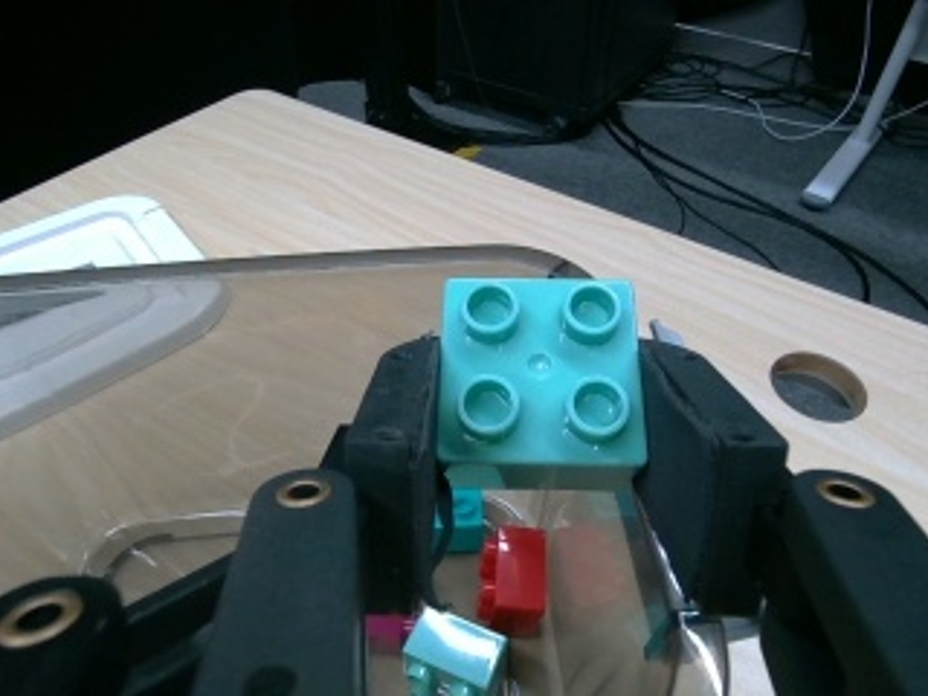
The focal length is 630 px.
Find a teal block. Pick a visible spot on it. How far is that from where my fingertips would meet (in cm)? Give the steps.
Where the fingertips would meet: pixel (532, 395), depth ≈ 11.2 cm
Teal block: pixel (540, 427), depth ≈ 9.5 cm
Ahead = object depth − fingertip depth = 9.5 − 11.2 = -1.7 cm
Right of the fingertips ≈ 0.0 cm
Down from the fingertips ≈ 0.4 cm
Total distance = √(ahead² + right² + down²) = √((-1.7)² + 0.0² + 0.4²) = 1.7 cm
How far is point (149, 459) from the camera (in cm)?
26.5
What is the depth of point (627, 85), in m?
1.93
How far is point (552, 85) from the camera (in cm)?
171.6
